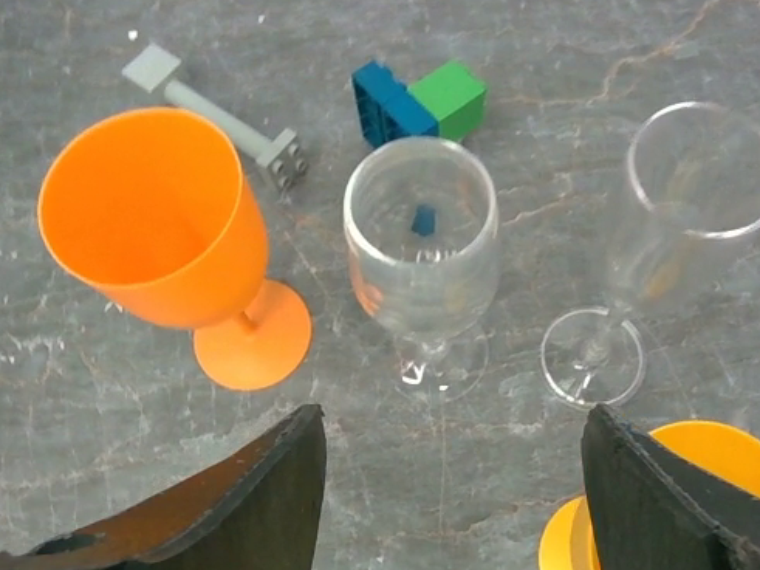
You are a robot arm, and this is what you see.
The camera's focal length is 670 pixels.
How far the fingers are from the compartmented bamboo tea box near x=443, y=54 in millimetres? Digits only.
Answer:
Not found.
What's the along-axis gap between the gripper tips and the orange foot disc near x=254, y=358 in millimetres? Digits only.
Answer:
173
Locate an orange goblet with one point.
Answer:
x=157, y=223
